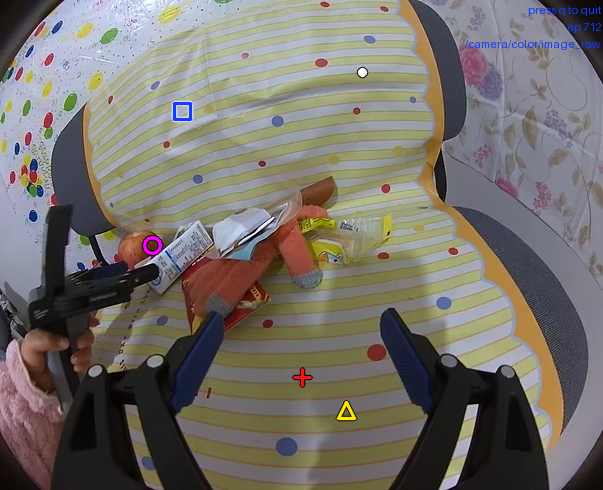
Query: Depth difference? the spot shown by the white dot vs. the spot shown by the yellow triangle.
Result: 0.080 metres.
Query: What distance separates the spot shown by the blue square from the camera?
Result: 0.232 metres.
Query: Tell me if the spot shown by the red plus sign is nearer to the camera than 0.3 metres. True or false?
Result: True.
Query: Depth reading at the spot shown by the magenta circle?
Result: 0.348 metres.
